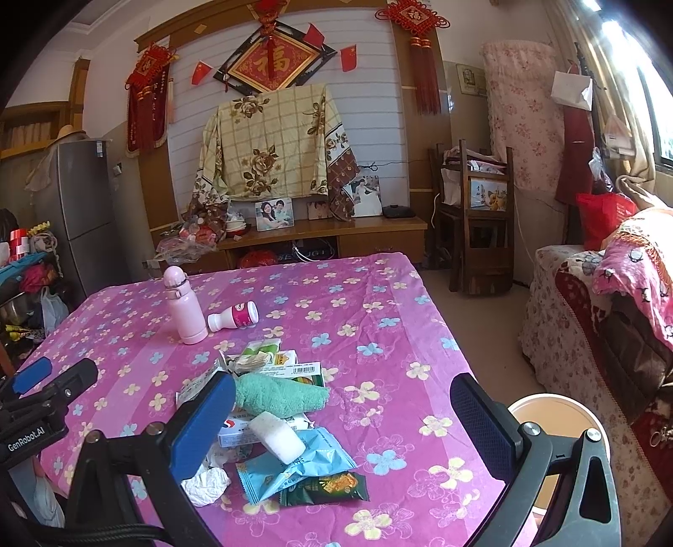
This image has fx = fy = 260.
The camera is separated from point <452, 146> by 5 ft.
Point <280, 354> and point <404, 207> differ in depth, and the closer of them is point <280, 354>.
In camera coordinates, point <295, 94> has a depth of 4 ft.
